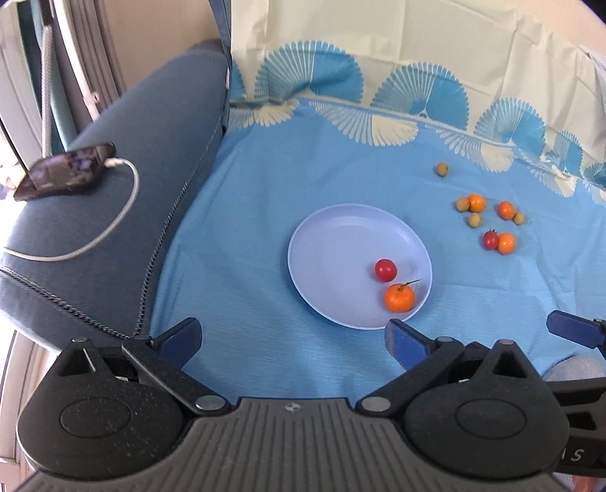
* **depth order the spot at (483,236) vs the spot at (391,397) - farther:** The spot at (483,236).
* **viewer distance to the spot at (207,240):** 15.2 inches.
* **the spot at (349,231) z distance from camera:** 16.1 inches.
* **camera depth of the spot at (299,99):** 23.5 inches.
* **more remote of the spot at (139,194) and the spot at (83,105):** The spot at (83,105).
